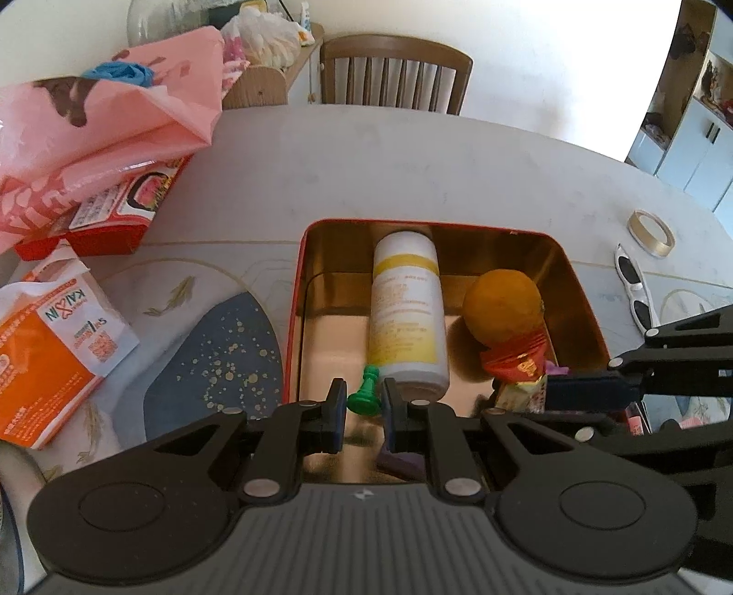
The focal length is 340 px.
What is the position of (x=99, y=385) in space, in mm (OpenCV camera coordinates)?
(-201, 60, 198)

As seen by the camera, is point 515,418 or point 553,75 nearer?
point 515,418

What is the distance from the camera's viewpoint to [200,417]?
0.197m

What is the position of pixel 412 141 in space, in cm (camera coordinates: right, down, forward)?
(6.3, -21.4, 41.0)

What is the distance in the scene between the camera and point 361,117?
1.458 feet

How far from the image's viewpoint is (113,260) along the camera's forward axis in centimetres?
27.0

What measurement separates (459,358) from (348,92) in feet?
3.284

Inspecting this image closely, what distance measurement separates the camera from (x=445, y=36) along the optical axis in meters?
0.818

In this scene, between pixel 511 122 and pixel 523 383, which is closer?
pixel 523 383

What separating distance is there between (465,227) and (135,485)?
0.739 ft

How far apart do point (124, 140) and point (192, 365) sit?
0.165 metres

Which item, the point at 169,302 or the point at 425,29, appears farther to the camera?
the point at 425,29

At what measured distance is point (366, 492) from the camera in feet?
0.190

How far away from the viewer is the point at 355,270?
25.5cm

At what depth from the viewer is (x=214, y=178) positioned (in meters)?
0.347

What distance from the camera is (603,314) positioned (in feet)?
0.874

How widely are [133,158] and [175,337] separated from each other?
5.25 inches

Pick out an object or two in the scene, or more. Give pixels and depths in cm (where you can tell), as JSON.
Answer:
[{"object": "red tin", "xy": [293, 321], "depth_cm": 17.2}, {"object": "wooden chair", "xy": [395, 49], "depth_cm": 81.1}, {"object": "tape roll", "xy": [651, 227], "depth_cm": 33.4}, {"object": "small green chess pawn", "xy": [363, 398]}, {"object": "pink bag", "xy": [101, 124], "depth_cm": 15.2}, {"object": "orange packet", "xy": [41, 357]}]
